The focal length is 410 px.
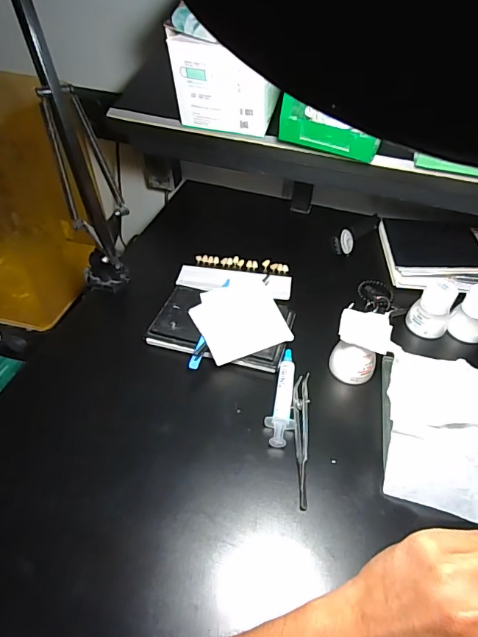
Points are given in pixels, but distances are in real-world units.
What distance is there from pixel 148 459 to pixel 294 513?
0.140m

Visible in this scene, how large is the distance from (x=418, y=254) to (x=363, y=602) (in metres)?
0.473

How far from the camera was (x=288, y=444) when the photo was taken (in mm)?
392

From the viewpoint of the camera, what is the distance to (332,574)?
31.2 cm

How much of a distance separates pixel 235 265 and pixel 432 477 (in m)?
0.366

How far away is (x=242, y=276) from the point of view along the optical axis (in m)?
0.542

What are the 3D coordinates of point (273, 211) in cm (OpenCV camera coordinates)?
(6.1, -18.8, 72.2)

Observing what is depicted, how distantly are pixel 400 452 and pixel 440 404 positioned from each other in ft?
0.242

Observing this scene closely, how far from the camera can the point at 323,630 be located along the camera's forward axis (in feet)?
0.751

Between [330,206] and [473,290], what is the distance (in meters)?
0.313

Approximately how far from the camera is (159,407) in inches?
16.52

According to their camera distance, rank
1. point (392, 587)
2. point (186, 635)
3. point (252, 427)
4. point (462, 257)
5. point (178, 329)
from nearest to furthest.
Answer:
point (392, 587) < point (186, 635) < point (252, 427) < point (178, 329) < point (462, 257)

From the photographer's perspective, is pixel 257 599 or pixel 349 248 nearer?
pixel 257 599

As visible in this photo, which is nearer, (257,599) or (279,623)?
(279,623)

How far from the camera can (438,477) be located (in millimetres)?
356

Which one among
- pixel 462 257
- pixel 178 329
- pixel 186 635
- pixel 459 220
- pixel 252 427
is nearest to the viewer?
pixel 186 635

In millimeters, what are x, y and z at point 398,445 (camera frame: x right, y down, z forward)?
(151, 121, 375)

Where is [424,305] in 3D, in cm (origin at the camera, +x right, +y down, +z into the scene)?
(22.7, -1.6, 48.3)

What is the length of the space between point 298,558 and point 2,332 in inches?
22.77

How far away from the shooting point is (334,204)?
0.711 metres

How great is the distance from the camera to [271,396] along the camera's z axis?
16.82 inches

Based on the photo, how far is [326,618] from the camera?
233 mm

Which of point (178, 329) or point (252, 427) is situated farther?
point (178, 329)
